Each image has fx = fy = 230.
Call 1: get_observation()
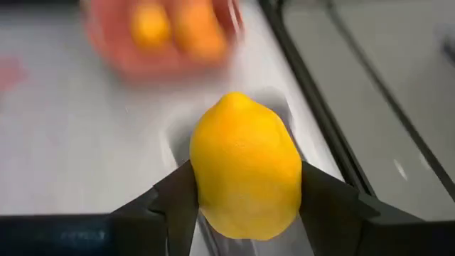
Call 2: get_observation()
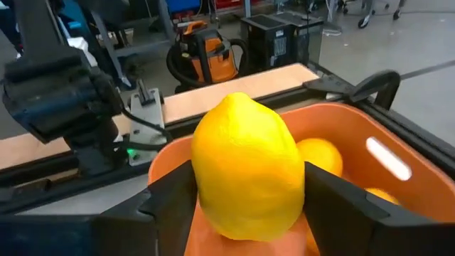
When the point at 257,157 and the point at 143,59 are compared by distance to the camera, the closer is the point at 257,157.
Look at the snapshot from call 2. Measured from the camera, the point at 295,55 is 1750 millimetres away.
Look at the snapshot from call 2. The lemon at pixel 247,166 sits 86 millimetres from the camera.
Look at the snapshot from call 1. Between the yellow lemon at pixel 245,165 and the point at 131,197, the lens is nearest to the yellow lemon at pixel 245,165.
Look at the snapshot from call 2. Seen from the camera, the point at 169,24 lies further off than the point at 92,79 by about 2237 millimetres.
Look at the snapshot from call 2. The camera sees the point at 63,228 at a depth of 35 millimetres.
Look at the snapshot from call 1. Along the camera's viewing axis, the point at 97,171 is 290 millimetres out.
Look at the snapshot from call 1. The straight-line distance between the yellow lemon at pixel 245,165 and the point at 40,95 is 374 millimetres.
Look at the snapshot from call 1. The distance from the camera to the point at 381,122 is 1342 millimetres.
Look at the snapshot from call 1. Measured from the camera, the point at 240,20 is 341 millimetres away.
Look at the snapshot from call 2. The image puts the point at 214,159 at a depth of 89 millimetres.
